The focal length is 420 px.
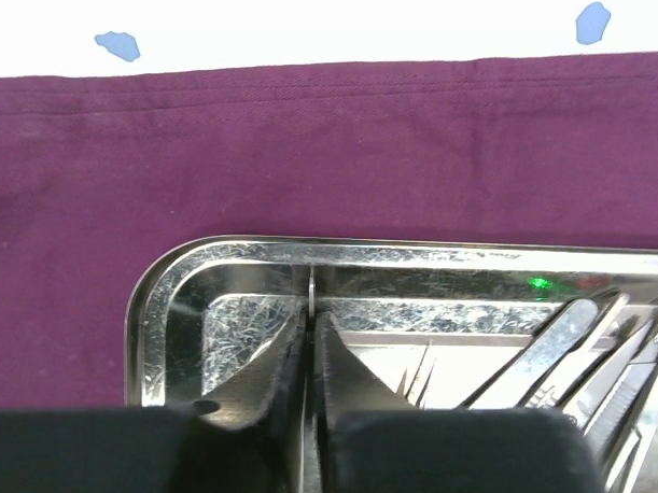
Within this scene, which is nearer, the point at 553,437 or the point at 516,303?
the point at 553,437

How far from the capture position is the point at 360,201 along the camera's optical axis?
0.15 metres

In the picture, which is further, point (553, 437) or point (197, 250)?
point (197, 250)

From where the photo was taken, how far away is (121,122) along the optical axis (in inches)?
5.55

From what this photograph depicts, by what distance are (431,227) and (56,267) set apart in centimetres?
13.1

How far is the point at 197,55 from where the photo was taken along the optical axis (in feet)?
0.47

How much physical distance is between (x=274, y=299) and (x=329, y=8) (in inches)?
3.98

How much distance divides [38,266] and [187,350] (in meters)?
0.06

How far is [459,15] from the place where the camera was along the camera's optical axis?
0.467 ft

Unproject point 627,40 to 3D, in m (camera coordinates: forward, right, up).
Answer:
(0.144, 0.105, 0.072)

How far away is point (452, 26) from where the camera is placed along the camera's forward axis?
0.14 meters

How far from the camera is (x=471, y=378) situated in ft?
0.49

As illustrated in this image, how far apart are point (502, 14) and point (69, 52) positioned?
14.7 centimetres

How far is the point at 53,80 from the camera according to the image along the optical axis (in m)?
0.14

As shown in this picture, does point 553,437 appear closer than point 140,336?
Yes

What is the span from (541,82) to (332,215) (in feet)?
0.28

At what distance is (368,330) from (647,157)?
0.12 meters

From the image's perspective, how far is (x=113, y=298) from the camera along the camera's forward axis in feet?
0.48

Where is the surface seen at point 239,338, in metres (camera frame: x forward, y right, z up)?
(0.147, -0.031, -0.032)

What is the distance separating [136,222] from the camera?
0.14 m

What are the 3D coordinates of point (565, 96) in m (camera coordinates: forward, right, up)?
(0.144, 0.083, 0.052)
